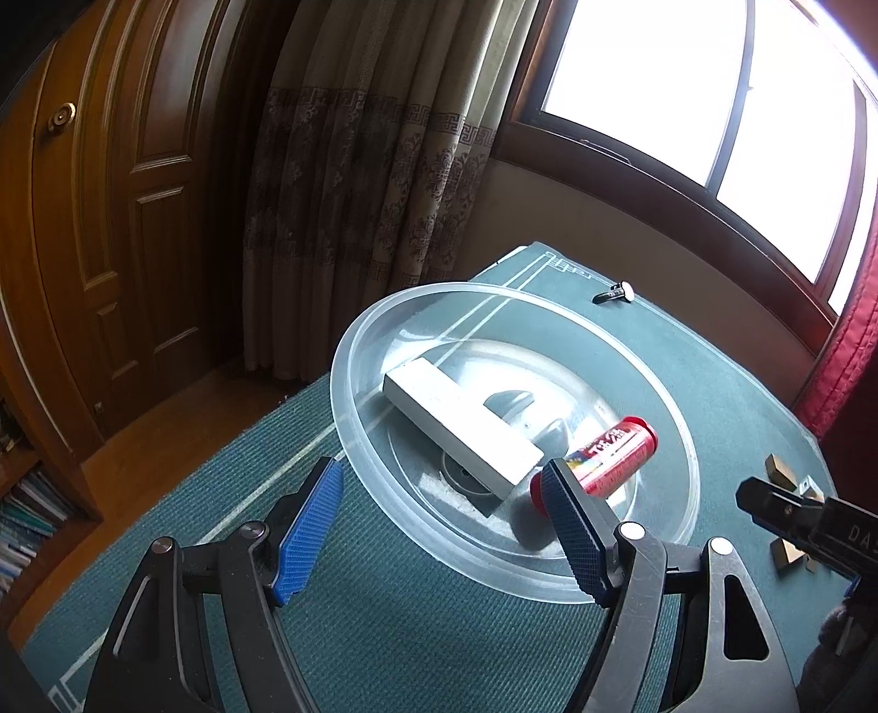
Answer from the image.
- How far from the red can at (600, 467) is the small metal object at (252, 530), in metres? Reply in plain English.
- It comes to 0.15 meters.
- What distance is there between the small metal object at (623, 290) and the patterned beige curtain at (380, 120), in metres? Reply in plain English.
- Roughly 0.63 meters.
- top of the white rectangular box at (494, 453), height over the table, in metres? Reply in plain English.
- It reaches 0.02 meters.
